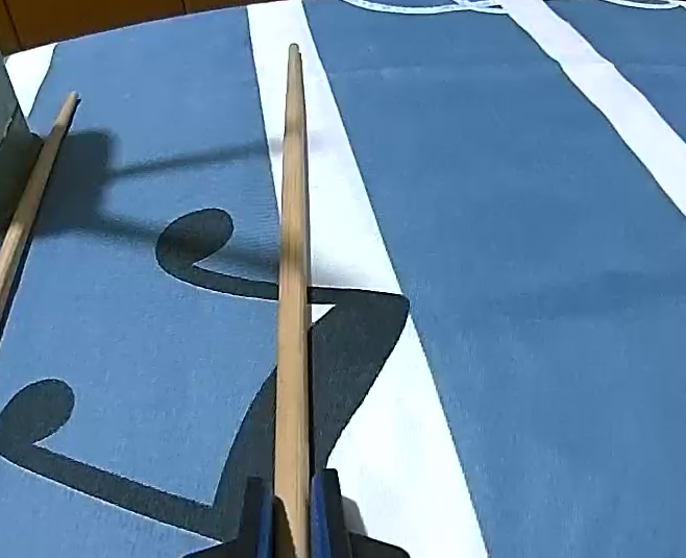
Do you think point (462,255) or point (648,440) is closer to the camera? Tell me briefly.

Closer: point (648,440)

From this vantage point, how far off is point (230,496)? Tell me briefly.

Roughly 12.7 centimetres from the viewpoint.

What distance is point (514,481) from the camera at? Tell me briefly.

12.8 centimetres, roughly.

